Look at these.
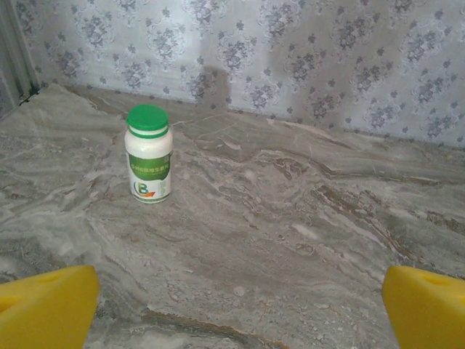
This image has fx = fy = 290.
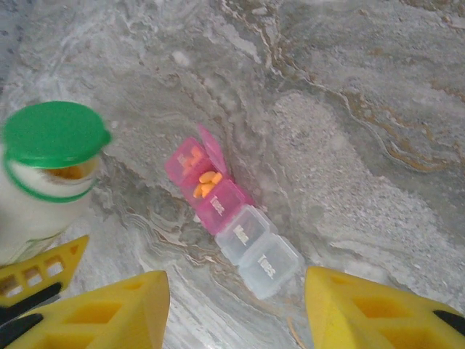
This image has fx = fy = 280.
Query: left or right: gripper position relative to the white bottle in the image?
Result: Right
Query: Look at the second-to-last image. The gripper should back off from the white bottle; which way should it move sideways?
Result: Right
